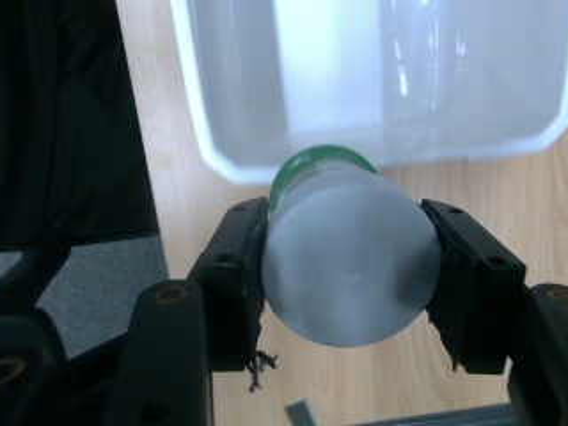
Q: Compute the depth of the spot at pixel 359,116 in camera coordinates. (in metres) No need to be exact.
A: Roughly 0.30 m
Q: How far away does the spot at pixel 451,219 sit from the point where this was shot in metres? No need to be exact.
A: Roughly 0.09 m
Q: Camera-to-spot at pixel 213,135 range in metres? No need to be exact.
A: Roughly 0.29 m
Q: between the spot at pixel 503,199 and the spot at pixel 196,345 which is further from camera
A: The spot at pixel 503,199
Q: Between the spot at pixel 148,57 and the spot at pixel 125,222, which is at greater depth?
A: The spot at pixel 125,222
